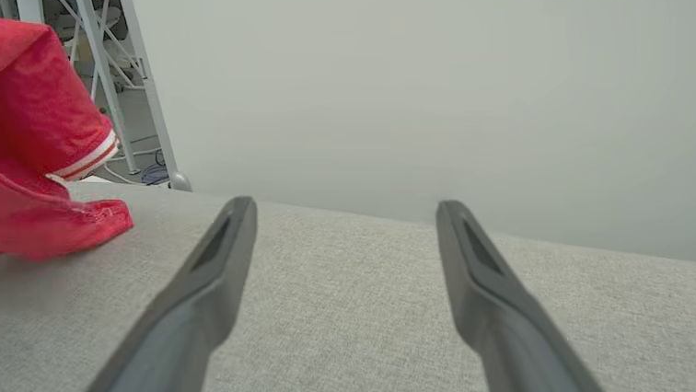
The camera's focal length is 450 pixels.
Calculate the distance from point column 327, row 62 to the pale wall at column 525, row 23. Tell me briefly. They're about 10 in apart.
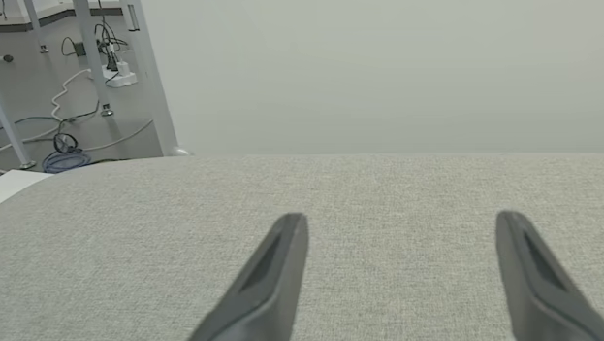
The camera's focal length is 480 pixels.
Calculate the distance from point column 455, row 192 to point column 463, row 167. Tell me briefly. They're about 2 in apart.
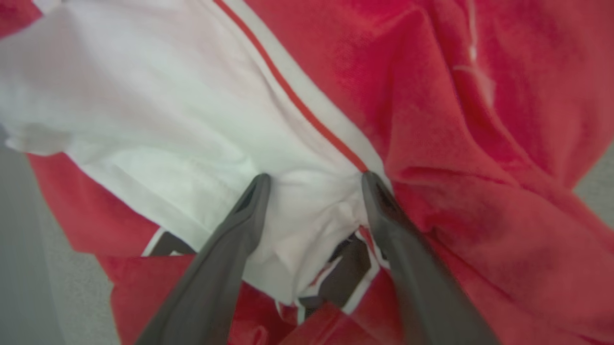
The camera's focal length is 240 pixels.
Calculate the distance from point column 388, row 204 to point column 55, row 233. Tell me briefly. They're about 6 in apart.
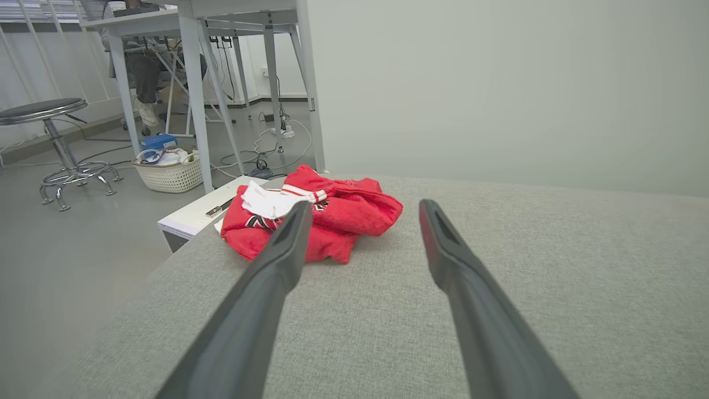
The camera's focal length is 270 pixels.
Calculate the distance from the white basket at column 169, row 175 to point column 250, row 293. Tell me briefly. They're about 57 in apart.
